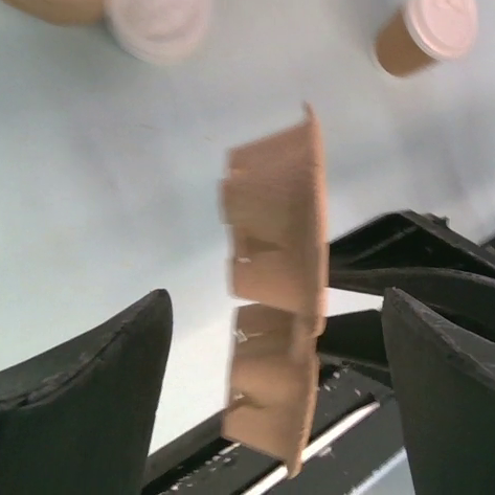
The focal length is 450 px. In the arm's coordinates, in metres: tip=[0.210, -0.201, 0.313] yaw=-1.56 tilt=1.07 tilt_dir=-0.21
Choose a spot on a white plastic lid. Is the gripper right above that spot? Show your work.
White plastic lid: pixel (441, 13)
Going straight down, the gripper lands at: (161, 307)
Error right in the image ≈ 0.261 m
Error up in the image ≈ 0.303 m
Image right, in the arm's axes = (cos(yaw), sin(yaw)) = (cos(-1.56), sin(-1.56)) = (0.011, -1.000)
Image up, in the arm's axes = (-sin(yaw), cos(yaw)) = (1.000, 0.011)
Move = error right · image right + error up · image up = 0.261 · (0.011, -1.000) + 0.303 · (1.000, 0.011) = (0.306, -0.258) m
New position = tip + move = (0.210, -0.201) + (0.306, -0.258) = (0.516, -0.459) m
Length of the move = √(0.306² + (-0.258)²) = 0.400 m
Lined up (within 0.02 m)? 0.400 ≥ 0.02, so no
